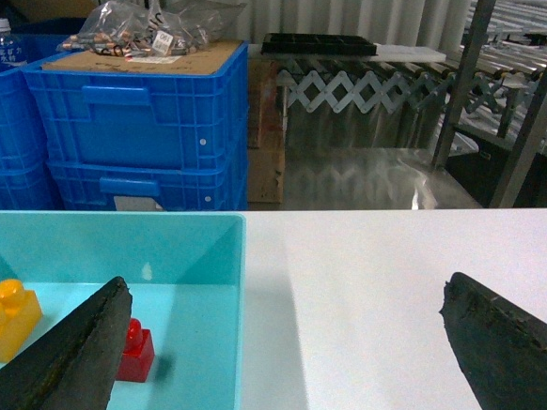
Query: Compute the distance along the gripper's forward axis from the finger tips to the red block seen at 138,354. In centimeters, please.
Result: 14 centimeters.
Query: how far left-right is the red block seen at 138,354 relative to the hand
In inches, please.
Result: Left: 4 inches.
